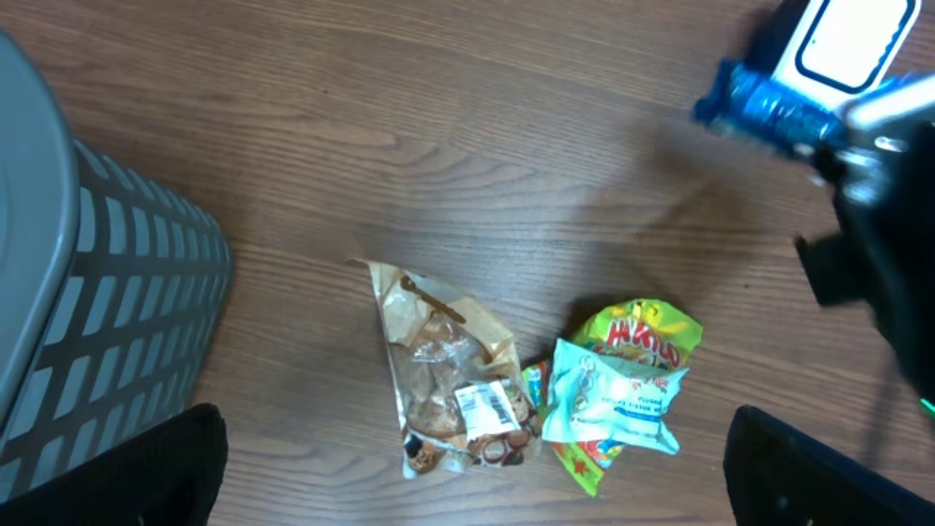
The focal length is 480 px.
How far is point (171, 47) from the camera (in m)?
0.41
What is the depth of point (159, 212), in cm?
26.4
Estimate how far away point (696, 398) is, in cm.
45.0
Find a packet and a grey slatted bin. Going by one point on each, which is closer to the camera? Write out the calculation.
Packet: pixel (465, 408), depth ≈ 39.1 cm
Grey slatted bin: pixel (114, 253), depth ≈ 21.0 cm
Comparison: 21.0 < 39.1
Answer: grey slatted bin
